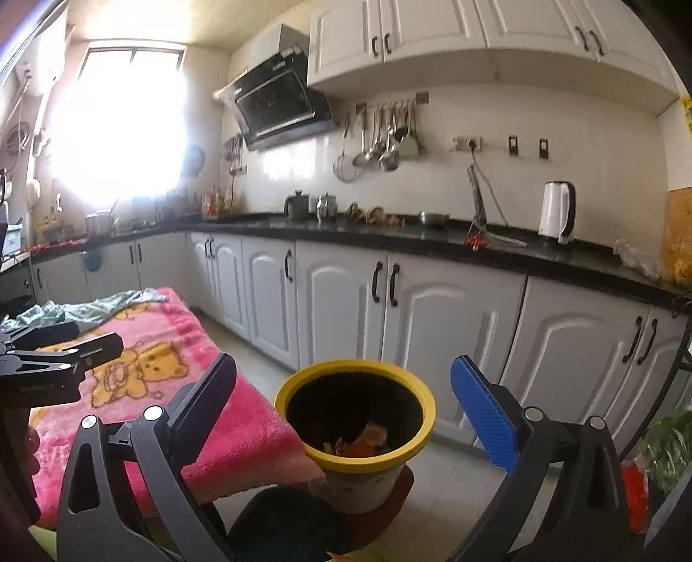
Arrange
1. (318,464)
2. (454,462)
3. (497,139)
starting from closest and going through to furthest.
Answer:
(318,464) → (454,462) → (497,139)

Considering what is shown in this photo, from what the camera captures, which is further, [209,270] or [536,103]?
[209,270]

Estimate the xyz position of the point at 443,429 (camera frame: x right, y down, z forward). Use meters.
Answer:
(0.339, 0.492, 0.753)

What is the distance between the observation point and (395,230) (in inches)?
36.41

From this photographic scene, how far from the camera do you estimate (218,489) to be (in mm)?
201

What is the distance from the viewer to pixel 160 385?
332mm

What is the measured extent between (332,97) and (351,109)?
0.441 ft

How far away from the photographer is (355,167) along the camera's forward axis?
135.9 centimetres

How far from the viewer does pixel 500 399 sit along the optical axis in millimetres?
81

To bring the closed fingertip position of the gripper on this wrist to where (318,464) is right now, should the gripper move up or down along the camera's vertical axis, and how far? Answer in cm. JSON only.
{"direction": "down", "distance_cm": 20.0}

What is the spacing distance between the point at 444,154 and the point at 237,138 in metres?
1.850

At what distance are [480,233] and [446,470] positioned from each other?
774 mm

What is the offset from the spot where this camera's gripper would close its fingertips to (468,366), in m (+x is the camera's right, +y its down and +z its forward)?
(0.055, 0.001, -0.024)

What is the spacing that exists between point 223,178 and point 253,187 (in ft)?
1.722

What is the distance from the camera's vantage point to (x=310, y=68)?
1.030m

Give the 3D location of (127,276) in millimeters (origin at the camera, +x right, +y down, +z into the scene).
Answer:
(-1470, -52, 1366)

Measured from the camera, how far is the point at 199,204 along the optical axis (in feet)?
6.919

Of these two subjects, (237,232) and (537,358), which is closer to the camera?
(537,358)

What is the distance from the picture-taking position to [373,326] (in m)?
0.846

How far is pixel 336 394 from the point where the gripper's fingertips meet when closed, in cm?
44.2

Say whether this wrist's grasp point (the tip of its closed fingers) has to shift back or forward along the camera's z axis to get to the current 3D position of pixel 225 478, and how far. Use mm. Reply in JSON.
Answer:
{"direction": "forward", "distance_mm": 86}

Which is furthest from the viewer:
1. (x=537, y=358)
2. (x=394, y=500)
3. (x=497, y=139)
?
(x=497, y=139)

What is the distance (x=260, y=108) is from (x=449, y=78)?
124.8cm

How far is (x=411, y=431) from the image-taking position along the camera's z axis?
0.433 meters

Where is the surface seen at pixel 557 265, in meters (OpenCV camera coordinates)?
(0.482, -0.043, 0.454)

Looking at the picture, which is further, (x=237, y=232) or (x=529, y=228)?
(x=237, y=232)

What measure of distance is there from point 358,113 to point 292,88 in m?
0.431
